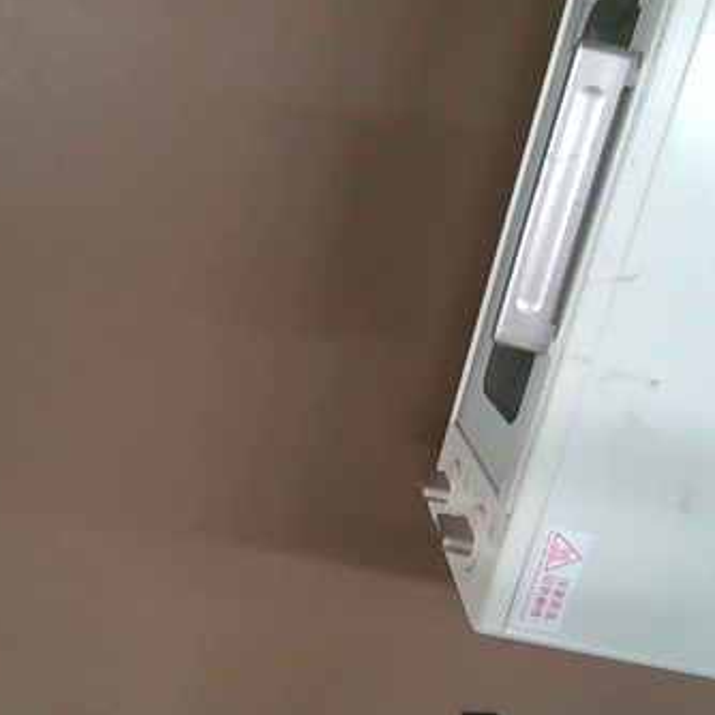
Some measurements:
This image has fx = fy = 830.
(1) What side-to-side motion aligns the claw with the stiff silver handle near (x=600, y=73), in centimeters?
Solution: 14.4 cm to the right
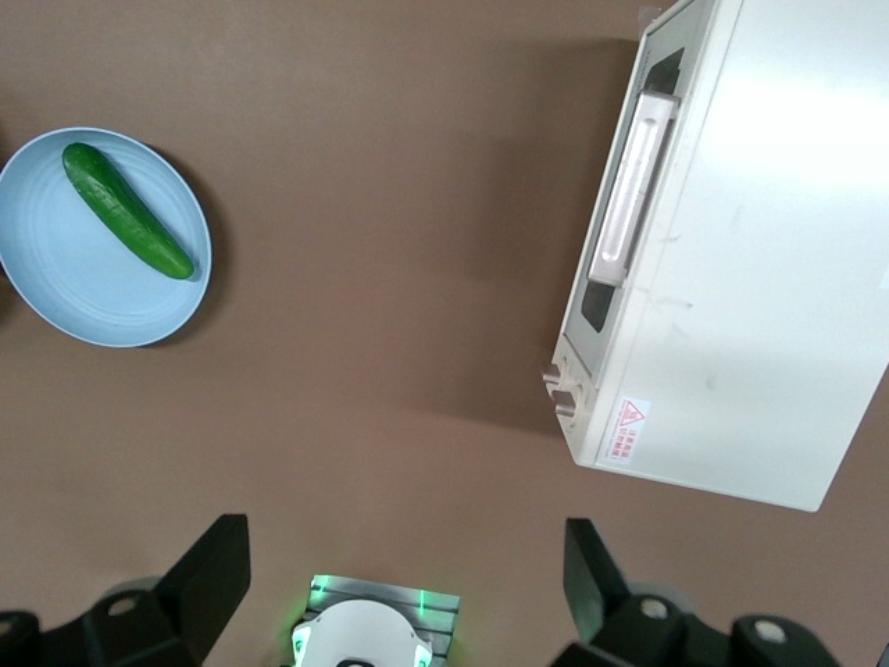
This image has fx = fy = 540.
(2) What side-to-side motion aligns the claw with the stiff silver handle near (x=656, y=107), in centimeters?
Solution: 14.8 cm to the right
